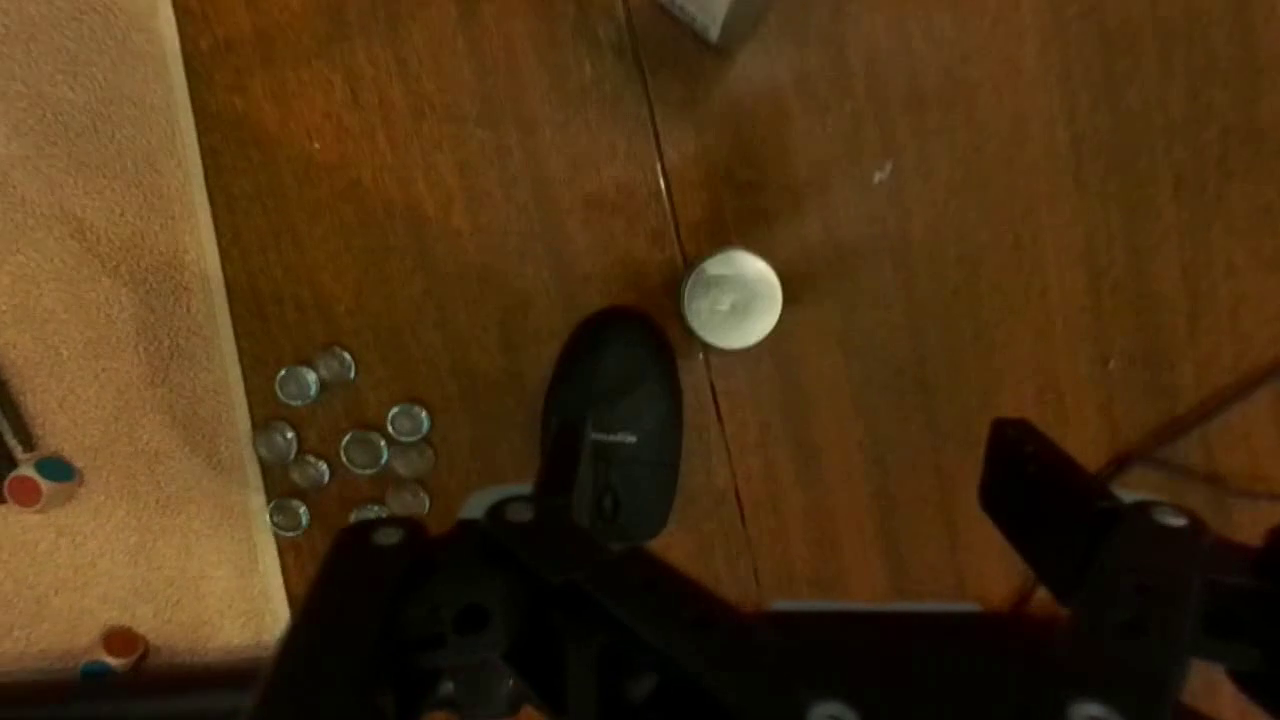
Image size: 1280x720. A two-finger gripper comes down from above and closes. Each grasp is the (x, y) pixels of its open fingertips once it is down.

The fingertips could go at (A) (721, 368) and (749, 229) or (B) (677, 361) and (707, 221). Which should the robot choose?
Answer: A

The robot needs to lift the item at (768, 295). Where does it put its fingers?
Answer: [[698, 352], [766, 246]]

